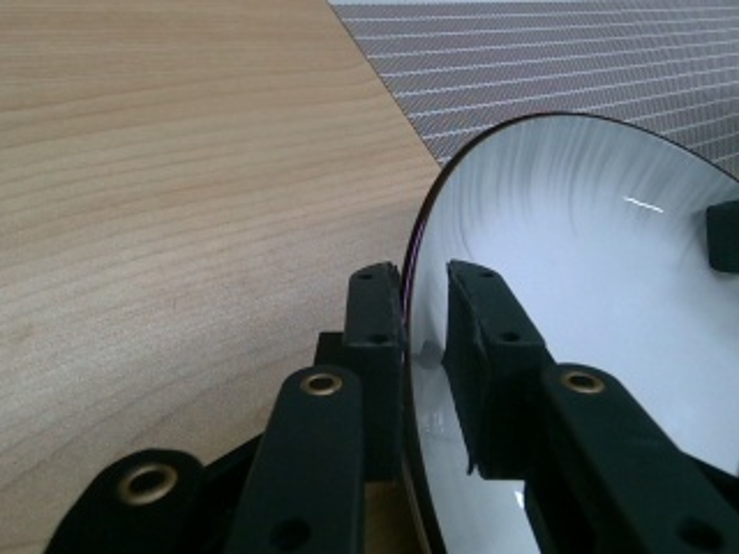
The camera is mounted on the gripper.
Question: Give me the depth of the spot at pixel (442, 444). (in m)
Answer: roughly 0.096 m

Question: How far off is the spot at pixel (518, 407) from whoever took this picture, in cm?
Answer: roughly 7.5 cm

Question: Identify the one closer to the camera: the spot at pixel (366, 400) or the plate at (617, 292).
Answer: the spot at pixel (366, 400)

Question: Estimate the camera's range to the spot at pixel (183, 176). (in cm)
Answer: roughly 16.7 cm

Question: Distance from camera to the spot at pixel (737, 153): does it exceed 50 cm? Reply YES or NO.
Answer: NO

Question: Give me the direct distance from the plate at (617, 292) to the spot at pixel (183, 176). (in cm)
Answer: roughly 15.1 cm

